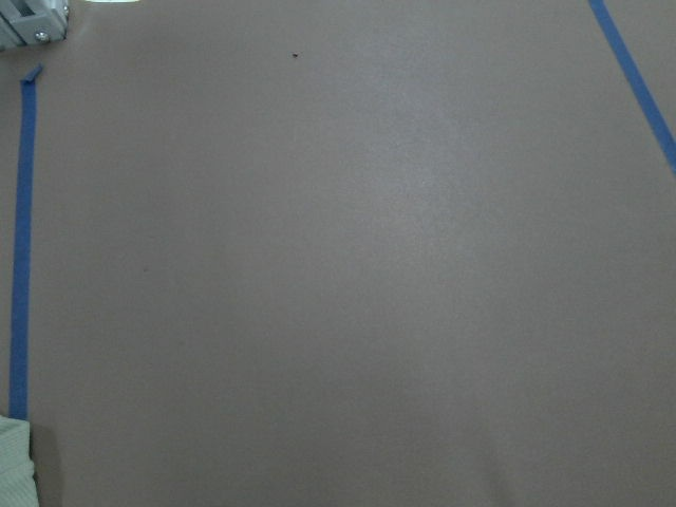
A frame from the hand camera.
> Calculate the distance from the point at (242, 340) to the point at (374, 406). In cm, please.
Best guess: 7.9 centimetres.
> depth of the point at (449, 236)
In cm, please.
Depth: 28.5 centimetres.
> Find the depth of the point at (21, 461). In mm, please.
It's roughly 250 millimetres from the lens.
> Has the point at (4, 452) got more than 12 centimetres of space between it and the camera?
Yep.
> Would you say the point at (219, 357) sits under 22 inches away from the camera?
Yep.
